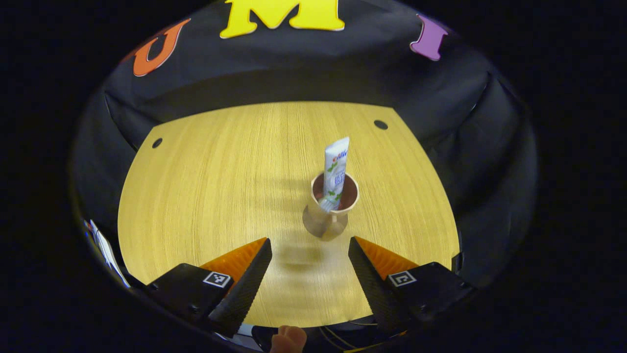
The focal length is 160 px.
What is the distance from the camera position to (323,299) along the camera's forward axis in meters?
0.189
